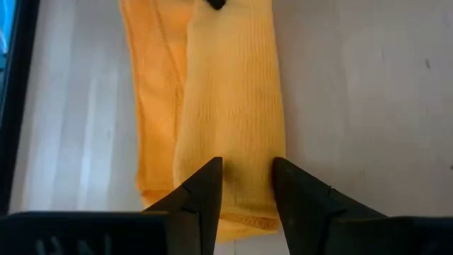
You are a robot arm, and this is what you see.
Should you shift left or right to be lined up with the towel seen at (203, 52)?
left

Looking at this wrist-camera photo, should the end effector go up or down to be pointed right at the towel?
up

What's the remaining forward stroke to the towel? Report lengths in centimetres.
4.9 centimeters

